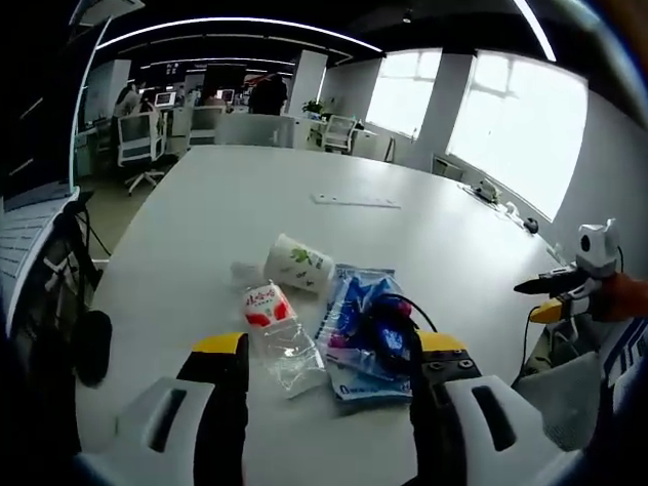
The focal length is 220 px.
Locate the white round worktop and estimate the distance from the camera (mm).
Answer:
(302,190), 595 mm

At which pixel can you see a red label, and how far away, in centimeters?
(268, 305), 20.7 centimeters

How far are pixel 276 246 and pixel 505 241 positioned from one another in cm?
95.8

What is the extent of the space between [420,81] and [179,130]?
4.747m

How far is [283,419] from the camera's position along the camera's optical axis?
15.6cm

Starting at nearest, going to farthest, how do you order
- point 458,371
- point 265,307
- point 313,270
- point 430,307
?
point 458,371 < point 265,307 < point 313,270 < point 430,307

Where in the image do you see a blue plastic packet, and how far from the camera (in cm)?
(355,334), 22.3 cm

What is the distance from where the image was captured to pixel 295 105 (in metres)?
4.589

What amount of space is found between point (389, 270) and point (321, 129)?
3.335m

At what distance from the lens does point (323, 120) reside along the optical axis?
3030 millimetres

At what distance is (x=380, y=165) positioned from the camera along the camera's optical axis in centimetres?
112.3

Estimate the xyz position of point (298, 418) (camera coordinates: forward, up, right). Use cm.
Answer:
(16.0, -17.2, -2.6)

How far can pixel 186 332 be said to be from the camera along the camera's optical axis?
203 millimetres

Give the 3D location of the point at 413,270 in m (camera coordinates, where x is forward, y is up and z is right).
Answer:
(0.398, -0.054, 0.176)

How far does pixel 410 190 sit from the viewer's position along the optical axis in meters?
0.862

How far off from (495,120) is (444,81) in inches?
40.89

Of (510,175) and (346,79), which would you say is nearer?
(510,175)

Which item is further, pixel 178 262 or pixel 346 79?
pixel 346 79

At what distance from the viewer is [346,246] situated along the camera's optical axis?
1.367ft

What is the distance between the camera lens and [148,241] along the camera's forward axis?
298 mm
